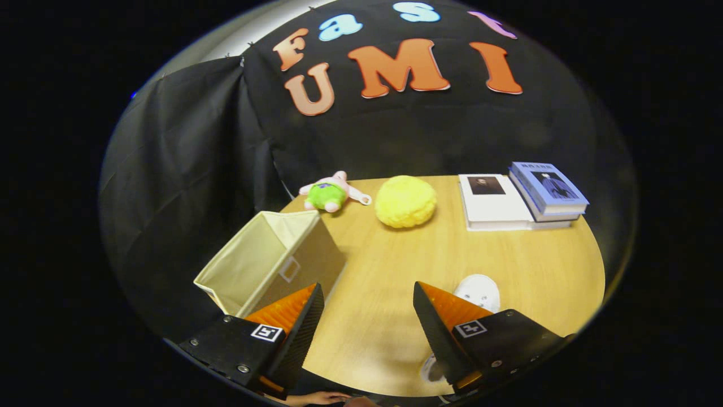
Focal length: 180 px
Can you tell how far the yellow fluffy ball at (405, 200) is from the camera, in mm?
Maybe 404 mm.

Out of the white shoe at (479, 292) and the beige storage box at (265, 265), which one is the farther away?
The beige storage box is the farther one.

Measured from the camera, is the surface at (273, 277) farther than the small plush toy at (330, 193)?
No

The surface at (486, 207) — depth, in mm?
394 mm or so.

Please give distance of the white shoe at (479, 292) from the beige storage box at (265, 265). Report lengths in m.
I'd say 0.454 m.

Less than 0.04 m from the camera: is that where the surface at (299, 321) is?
No

